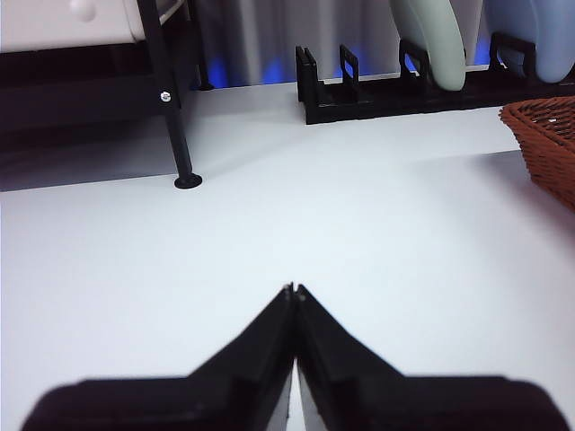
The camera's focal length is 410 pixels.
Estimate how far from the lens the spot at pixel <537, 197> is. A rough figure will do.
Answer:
The depth is 37 centimeters.
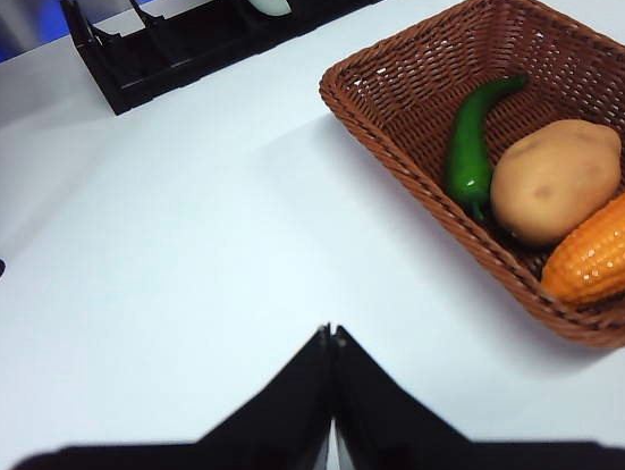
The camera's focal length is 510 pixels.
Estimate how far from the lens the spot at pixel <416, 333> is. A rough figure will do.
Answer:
The depth is 33 centimeters.
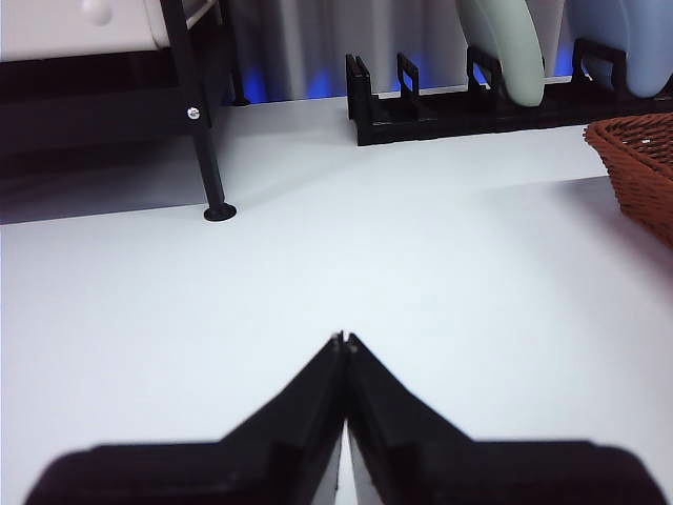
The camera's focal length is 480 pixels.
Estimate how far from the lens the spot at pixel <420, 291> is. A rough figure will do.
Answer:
The depth is 32 centimeters.
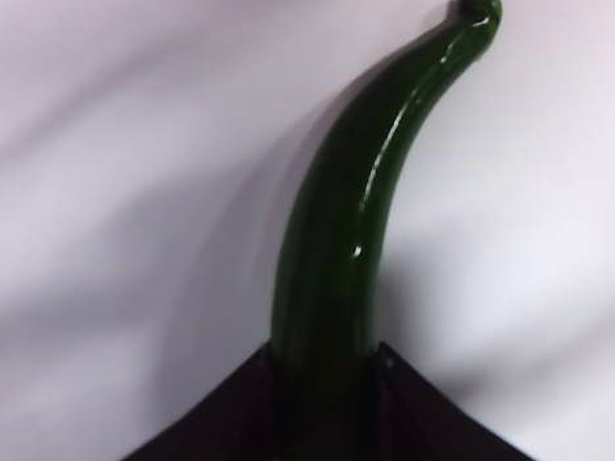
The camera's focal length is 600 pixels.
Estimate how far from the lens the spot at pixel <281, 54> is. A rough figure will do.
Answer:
The depth is 15 centimeters.
